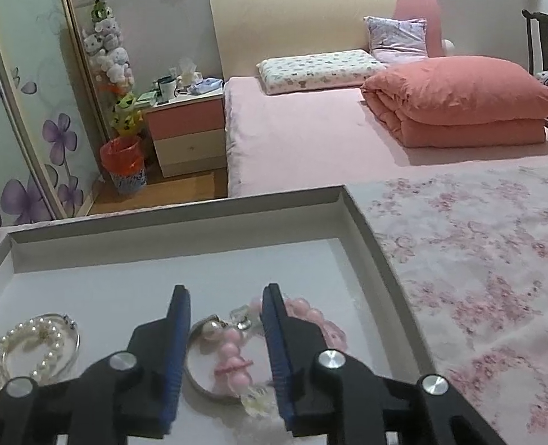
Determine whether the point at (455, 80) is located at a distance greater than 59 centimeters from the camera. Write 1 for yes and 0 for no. 1
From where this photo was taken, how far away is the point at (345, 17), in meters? Approx. 1.821 meters
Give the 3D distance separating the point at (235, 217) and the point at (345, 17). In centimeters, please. Approx. 203.7 centimeters
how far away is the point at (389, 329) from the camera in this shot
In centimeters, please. Approx. 19.6 centimeters
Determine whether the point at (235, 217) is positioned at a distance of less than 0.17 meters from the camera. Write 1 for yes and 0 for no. 0
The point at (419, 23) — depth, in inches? Approx. 71.3 inches
